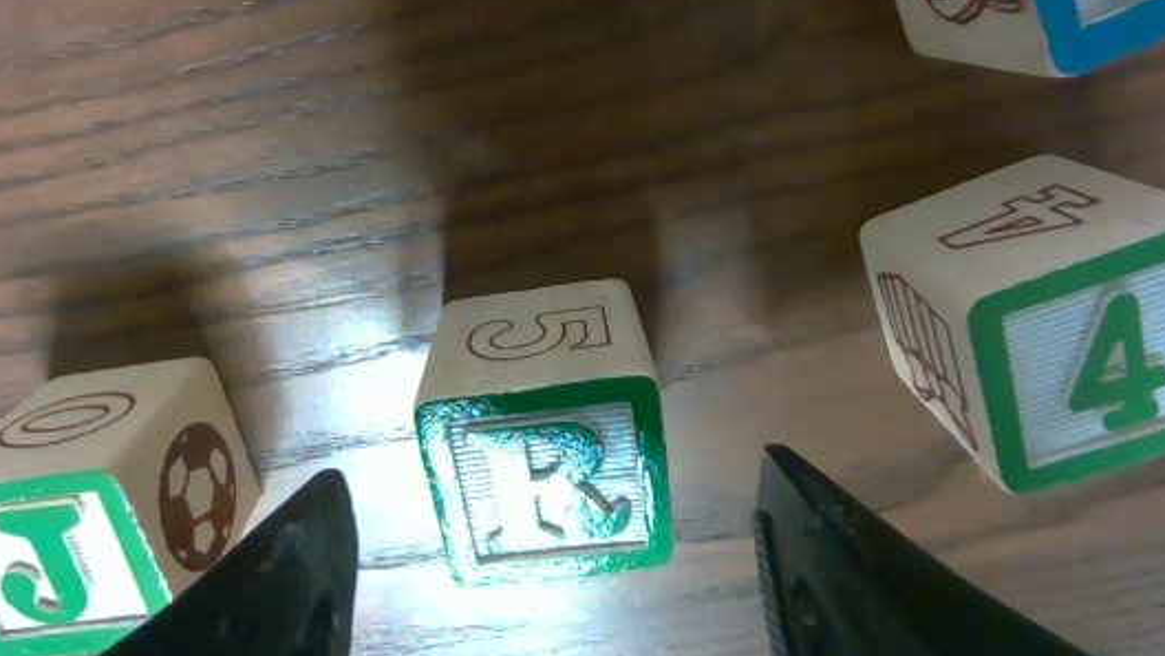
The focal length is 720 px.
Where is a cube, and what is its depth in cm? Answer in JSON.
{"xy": [539, 429], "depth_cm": 8.8}
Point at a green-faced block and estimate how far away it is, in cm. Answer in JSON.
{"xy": [1055, 272], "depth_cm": 8.0}
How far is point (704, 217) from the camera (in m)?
0.110
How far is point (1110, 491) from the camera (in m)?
0.127
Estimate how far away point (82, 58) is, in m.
0.102
